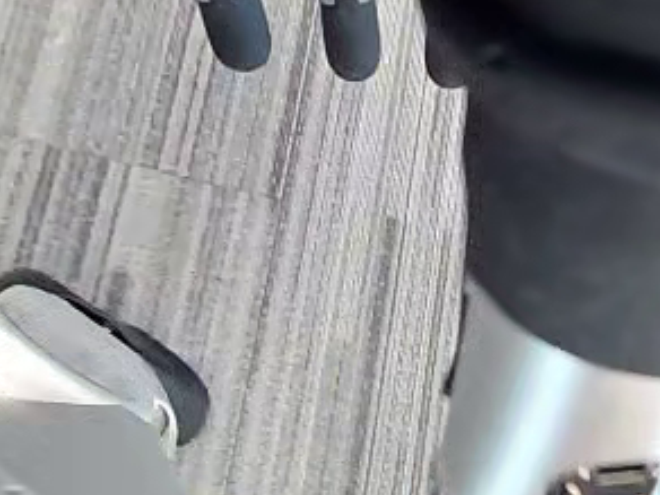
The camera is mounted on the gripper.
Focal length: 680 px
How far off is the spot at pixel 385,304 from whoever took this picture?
It's 27.0 inches away.
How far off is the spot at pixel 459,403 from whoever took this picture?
It's 6.5 inches away.
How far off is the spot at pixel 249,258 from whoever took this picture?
It's 24.9 inches away.
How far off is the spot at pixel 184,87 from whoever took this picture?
It's 24.1 inches away.
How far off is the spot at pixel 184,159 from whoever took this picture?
It's 24.1 inches away.
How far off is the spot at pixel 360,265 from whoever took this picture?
It's 26.7 inches away.
